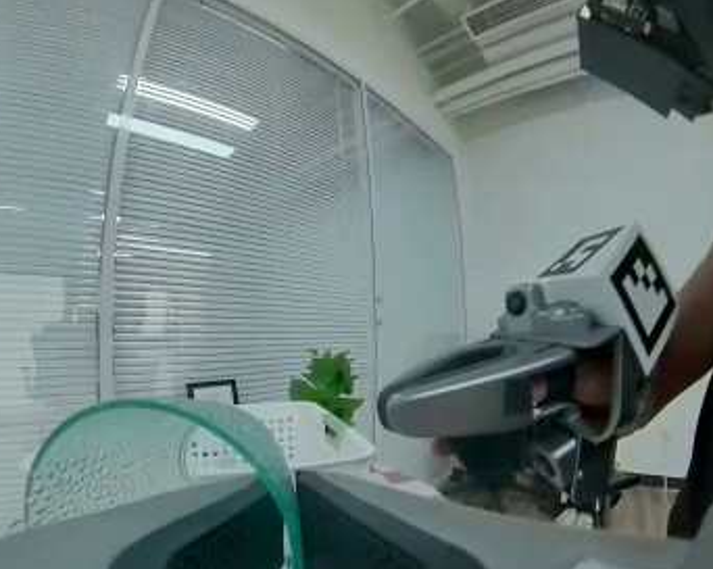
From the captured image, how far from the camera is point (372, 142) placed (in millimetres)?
1645

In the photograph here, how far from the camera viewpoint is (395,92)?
1926 mm

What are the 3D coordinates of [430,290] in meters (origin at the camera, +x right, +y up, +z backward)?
(0.447, -0.034, -1.920)

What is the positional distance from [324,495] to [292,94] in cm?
149.8

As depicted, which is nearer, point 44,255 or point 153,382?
point 44,255

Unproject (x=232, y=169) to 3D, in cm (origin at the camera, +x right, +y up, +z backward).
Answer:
(-40.6, 39.9, -99.0)

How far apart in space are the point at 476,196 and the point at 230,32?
6.745 ft

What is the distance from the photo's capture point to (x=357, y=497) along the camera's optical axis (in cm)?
7.8

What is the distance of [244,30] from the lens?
1.106 m

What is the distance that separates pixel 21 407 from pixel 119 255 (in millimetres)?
465

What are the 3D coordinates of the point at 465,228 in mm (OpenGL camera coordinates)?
(844, 437, -2437)

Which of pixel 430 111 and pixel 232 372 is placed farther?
pixel 430 111

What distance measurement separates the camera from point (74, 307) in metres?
0.578

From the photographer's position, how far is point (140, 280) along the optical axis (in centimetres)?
72.0

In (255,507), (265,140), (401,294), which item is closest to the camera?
(255,507)

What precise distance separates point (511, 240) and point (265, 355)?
203.7cm

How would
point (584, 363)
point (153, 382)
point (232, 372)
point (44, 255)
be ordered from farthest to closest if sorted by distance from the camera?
point (232, 372) → point (153, 382) → point (44, 255) → point (584, 363)

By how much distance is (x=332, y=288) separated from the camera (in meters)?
1.278

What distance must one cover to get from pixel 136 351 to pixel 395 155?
1.660 m

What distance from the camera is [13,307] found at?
0.464 metres

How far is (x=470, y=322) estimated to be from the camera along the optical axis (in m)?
2.371

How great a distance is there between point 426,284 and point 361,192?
695 mm

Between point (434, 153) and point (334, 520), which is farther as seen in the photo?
point (434, 153)
